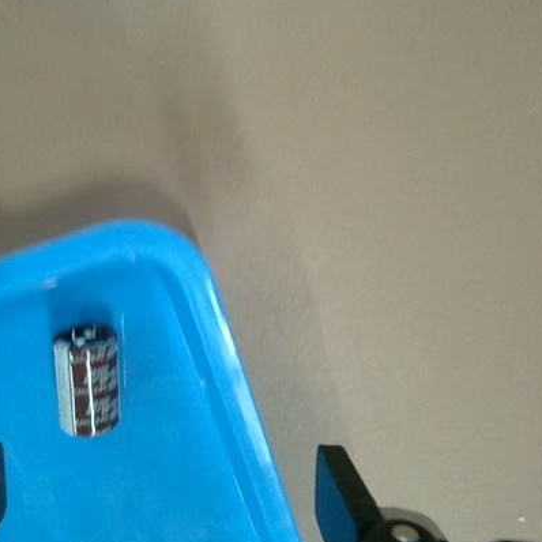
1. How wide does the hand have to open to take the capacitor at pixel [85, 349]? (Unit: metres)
About 0.029 metres.
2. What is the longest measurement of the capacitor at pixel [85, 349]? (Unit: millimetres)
53 millimetres end to end.
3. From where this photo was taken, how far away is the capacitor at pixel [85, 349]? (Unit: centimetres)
Its depth is about 24.2 centimetres.
